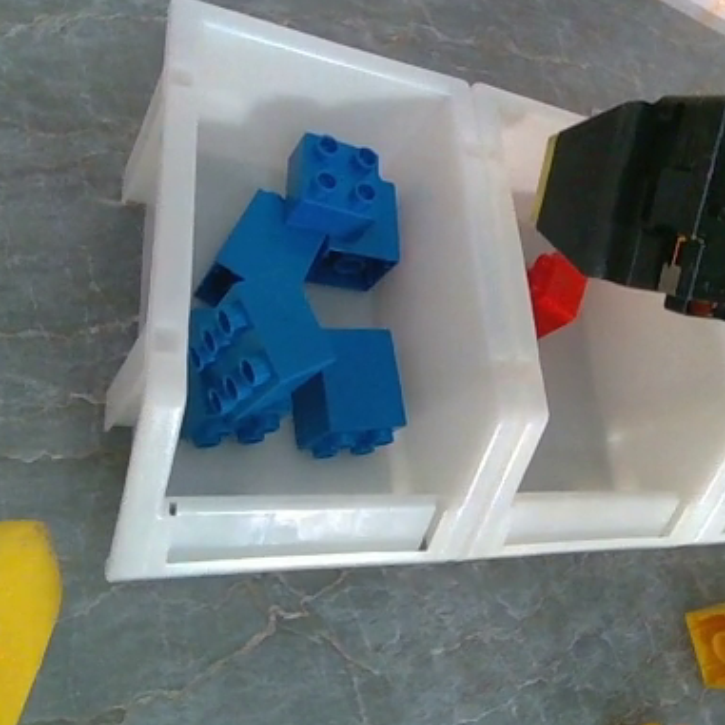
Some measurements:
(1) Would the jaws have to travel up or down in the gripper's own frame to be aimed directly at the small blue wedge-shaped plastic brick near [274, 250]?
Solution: It's down.
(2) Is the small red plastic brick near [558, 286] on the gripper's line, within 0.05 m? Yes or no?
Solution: no
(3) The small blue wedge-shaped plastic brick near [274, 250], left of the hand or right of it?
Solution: Hmm, left.
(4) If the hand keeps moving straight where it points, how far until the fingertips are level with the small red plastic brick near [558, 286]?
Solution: Estimated 23.9 cm.
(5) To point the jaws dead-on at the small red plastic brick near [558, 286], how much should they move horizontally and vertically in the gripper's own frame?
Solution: Go 6.4 cm to the right and 8.0 cm down.
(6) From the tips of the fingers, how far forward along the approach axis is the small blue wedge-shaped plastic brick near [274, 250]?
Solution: About 18.8 cm, forward only.
